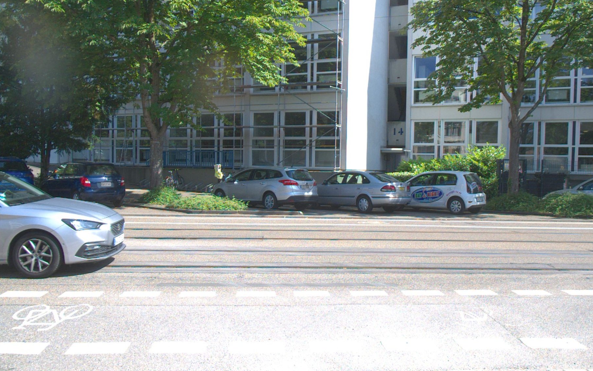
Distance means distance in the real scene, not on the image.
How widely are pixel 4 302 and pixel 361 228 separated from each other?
27.9 feet

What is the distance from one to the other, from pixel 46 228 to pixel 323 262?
4.09m

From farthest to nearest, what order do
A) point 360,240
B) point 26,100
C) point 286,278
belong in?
point 26,100
point 360,240
point 286,278

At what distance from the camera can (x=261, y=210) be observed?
17436 mm

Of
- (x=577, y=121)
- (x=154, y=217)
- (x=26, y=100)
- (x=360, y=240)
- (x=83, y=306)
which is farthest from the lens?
(x=577, y=121)

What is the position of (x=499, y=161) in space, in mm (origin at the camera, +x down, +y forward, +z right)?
(-1038, 24251, 9414)

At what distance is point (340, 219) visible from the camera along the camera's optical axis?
1568 cm

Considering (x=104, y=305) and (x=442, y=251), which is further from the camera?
(x=442, y=251)

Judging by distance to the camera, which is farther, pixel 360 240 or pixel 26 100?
pixel 26 100

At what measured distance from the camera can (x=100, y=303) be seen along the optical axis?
608 cm

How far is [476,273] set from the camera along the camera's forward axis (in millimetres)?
7863

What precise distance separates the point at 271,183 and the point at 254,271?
10360mm

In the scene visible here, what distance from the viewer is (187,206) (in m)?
17.0

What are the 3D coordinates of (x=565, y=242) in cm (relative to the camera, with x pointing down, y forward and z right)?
(115, 1110, 570)

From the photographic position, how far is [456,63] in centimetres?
1968

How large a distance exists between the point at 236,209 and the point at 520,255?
31.0 ft

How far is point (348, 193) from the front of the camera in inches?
733

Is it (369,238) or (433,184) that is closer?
(369,238)

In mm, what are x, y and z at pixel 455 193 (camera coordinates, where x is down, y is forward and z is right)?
(259, 18227, 5517)

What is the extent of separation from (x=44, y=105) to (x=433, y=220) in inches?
637

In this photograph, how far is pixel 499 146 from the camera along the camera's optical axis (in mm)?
29895

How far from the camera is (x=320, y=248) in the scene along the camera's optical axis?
9820 mm

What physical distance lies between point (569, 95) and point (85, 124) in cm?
2599
